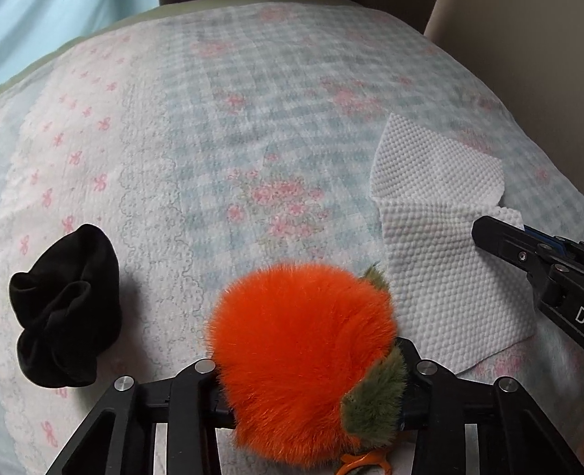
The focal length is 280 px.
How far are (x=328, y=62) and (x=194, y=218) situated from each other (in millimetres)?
204

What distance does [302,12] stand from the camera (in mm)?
303

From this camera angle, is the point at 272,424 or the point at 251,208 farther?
the point at 251,208

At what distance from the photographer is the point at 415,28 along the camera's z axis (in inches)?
19.04

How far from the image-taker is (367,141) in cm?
18.9

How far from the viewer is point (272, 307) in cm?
8.6

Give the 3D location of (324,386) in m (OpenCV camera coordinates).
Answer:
(0.009, 0.042, 0.072)

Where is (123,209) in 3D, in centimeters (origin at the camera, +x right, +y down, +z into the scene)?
(-10.5, -1.8, 15.2)

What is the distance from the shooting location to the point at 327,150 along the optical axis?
0.596ft

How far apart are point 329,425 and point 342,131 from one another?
0.182 metres

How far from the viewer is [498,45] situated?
12.81 inches

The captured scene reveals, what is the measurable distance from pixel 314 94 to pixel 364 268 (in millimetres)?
151

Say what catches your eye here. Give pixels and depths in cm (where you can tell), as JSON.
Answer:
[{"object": "orange ring", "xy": [362, 472]}, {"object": "black scrunchie", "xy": [65, 320]}, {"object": "orange fluffy pom-pom", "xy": [298, 356], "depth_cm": 7.6}, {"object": "towel", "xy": [435, 256], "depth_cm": 14.4}]

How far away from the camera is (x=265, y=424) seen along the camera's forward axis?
6.9cm

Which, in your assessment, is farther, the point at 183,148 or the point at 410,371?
the point at 183,148

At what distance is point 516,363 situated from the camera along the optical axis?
0.122m

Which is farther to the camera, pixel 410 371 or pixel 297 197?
pixel 297 197

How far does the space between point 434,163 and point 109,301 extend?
0.709 ft
